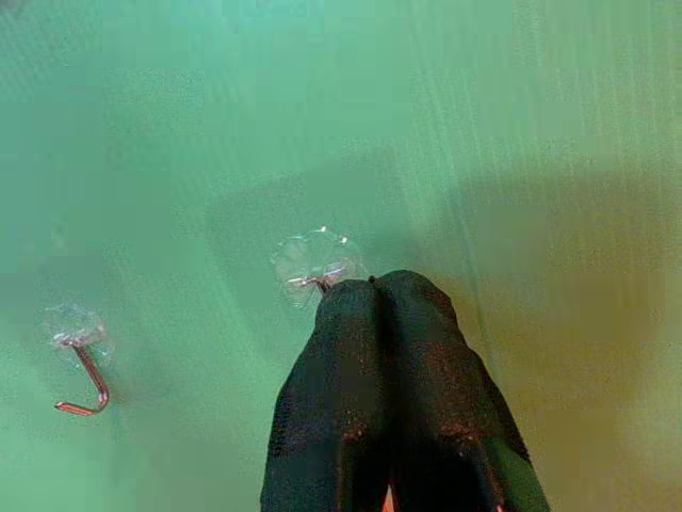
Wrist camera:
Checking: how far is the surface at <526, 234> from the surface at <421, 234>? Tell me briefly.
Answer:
Looks like 2.4cm.
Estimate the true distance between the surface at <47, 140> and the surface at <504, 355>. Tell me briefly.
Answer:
I'd say 13.4cm.
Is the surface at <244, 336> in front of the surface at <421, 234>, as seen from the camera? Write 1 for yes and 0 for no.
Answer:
0
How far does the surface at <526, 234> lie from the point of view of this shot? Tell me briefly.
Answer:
I'd say 9.8cm.
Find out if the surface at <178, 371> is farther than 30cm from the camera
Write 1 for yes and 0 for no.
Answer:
0
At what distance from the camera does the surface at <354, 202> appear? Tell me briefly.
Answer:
10.5cm, roughly.
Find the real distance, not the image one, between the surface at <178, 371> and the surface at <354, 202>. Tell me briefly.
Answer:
Roughly 8.7cm.
